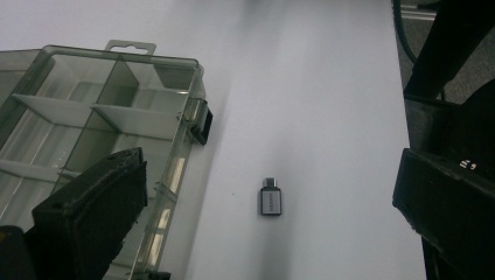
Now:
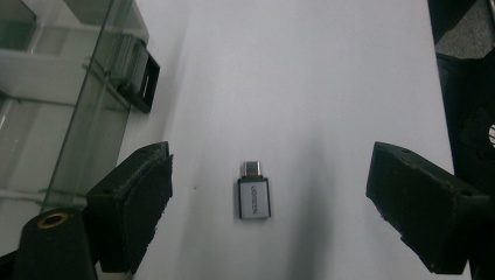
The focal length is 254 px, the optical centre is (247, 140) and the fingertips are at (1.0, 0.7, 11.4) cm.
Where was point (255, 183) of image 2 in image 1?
[272, 191]
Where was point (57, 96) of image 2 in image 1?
[152, 133]
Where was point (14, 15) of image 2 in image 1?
[125, 82]
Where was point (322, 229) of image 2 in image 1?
[316, 224]
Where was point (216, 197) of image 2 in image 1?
[246, 200]
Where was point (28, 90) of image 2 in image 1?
[135, 129]
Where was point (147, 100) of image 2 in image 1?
[205, 136]
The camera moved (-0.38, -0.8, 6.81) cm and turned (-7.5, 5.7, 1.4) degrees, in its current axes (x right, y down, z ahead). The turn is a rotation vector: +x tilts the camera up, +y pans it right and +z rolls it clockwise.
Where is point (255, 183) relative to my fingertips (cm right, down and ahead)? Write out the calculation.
Same point in image 1: (272, 191)
Lens distortion: small
With the camera's turn undone = (272, 191) rotated by (7.5, -5.7, -1.4) degrees = (247, 157)
Parallax in y = 157 − 183 = -26 px
Pixels from centre = 157 − 140 = 17 px
Depth = (focal length × move down − pixels from centre × move ahead) / parallax = (254 × (-0.8) − 17 × 6.81) / (-26) = (-203.2 − 115.77) / (-26) = -318.97 / (-26) = 12.3 cm
Right of the camera = (x − centre x) × depth / focal length = (255 − 247) × 12.3 / 254 = 0.4 cm
Down from the camera = (y − centre y) × depth / focal length = (183 − 140) × 12.3 / 254 = 2.1 cm
From the fingertips = (right, down, depth) − fingertips = (0.4, 2.1, 12.3) − (1.0, 0.7, 11.4) = (-0.6, 1.4, 0.9) cm
Between the fingers? maybe
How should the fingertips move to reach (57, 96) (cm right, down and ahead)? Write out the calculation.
Same point in image 1: (152, 133)
Lens distortion: small
With the camera's turn undone = (152, 133) rotated by (7.5, -5.7, -1.4) degrees = (120, 101)
Parallax in x = 120 − 57 = 63 px
Pixels from centre = 120 − 247 = -127 px
Depth = (focal length × move right − pixels from centre × move ahead) / parallax = (254 × (-0.38) − (-127) × 6.81) / 63 = (-96.52 − (-864.87)) / 63 = 768.35 / 63 = 12.2 cm
Right of the camera = (x − centre x) × depth / focal length = (57 − 247) × 12.2 / 254 = -9.1 cm
Down from the camera = (y − centre y) × depth / focal length = (96 − 140) × 12.2 / 254 = -2.1 cm
From the fingertips = (right, down, depth) − fingertips = (-9.1, -2.1, 12.2) − (1.0, 0.7, 11.4) = (-10.1, -2.8, 0.8) cm
Between the fingers? no
